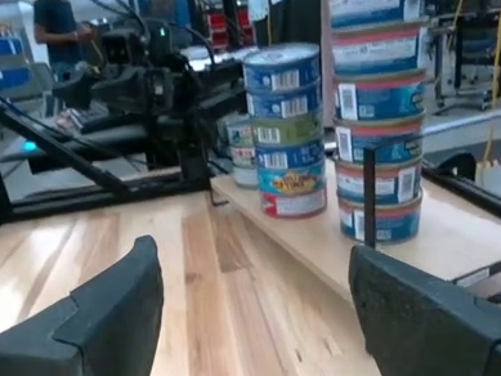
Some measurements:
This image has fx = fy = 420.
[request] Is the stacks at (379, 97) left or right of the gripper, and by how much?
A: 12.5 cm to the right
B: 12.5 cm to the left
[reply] A
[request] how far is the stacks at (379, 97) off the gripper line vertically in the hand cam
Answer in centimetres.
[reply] 0.4 cm up
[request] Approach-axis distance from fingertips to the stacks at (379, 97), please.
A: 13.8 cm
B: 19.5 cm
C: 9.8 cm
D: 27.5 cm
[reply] D
